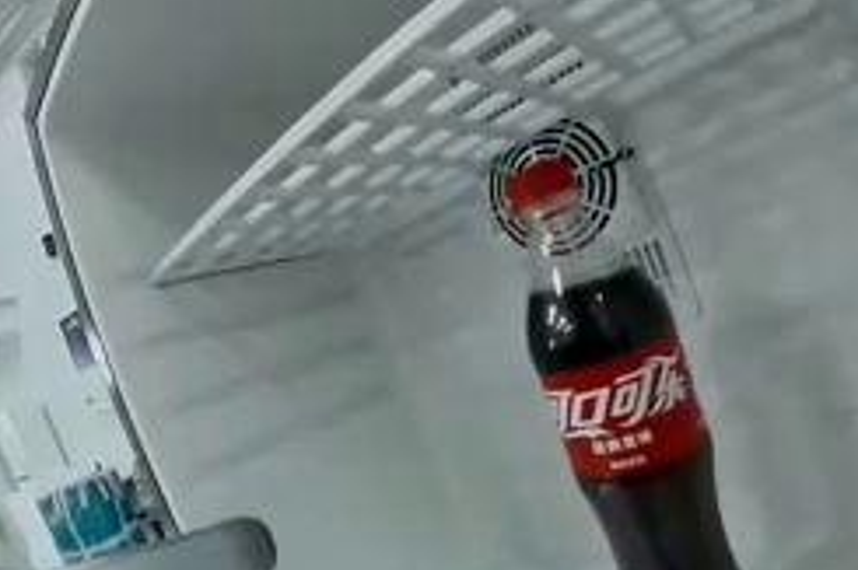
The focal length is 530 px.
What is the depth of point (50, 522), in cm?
321.2
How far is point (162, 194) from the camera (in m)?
0.306
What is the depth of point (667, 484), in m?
0.198
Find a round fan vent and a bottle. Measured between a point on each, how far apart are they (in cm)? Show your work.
Round fan vent: at (572, 141), depth ≈ 28.2 cm
Bottle: at (604, 337), depth ≈ 19.7 cm
Difference in the image plane ≈ 11.6 cm
Depth difference = 28.2 − 19.7 = 8.5 cm
Distance = √(difference in the image plane² + depth difference²) = √(11.6² + 8.5²) = 14.4 cm
